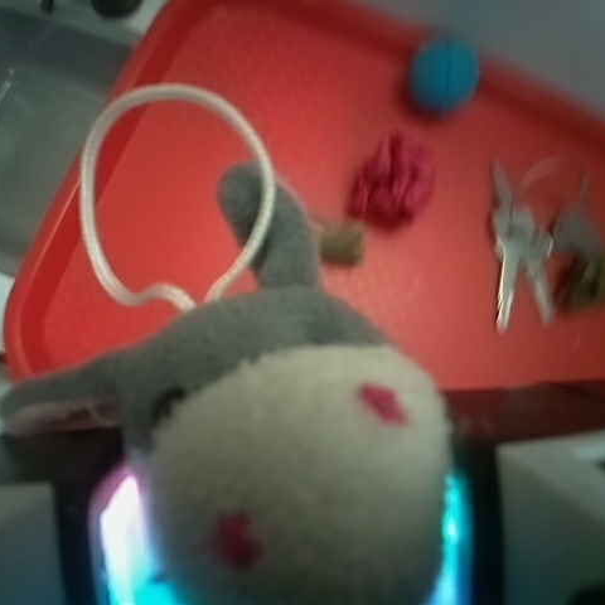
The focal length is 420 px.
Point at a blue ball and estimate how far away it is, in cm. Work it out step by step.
Location: (444, 69)
Opposite edges: (434, 111), (452, 41)
Size in pixels = sqrt((452 - 434)**2 + (111 - 41)**2) = 72 px
Actual size ~ 4.0 cm
Depth = focal length * actual size / size in pixels = 420 * 4.0 / 72 = 23.3 cm
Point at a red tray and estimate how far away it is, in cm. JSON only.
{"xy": [315, 69], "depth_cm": 24.9}
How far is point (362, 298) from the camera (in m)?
0.24
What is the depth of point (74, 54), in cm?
25.4
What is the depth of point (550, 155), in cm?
24.7
